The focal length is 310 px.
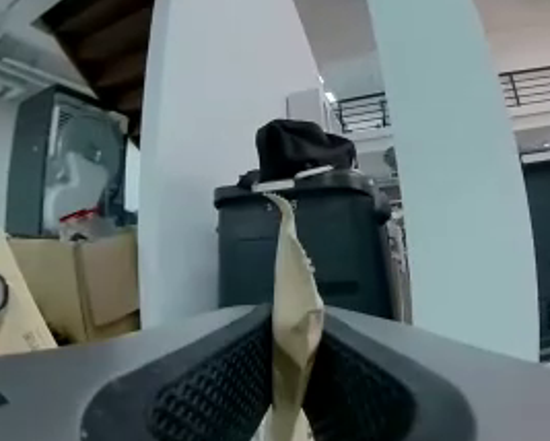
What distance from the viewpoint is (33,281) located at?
97.1 cm

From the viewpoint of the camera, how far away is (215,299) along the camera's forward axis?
49.67 inches

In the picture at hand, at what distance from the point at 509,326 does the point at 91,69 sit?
9.152ft

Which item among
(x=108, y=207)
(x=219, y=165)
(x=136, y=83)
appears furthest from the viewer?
(x=136, y=83)

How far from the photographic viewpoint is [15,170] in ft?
4.924

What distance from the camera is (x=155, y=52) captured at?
3.369ft

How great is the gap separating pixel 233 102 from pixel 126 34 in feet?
3.627

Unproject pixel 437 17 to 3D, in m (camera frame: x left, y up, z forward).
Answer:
(-0.307, 0.367, 0.452)

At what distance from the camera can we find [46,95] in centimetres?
140.6

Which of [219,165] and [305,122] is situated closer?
[305,122]

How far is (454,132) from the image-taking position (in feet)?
1.496

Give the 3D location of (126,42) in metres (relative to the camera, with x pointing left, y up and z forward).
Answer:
(1.082, 1.211, 1.852)

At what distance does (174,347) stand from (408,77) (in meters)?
0.559

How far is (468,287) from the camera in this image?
455mm

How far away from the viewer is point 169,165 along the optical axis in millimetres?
1057

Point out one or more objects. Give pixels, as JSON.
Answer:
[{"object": "crumpled tan paper strip", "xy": [293, 275]}]

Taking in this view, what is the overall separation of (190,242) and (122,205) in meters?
0.935

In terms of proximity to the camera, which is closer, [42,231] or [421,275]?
[421,275]
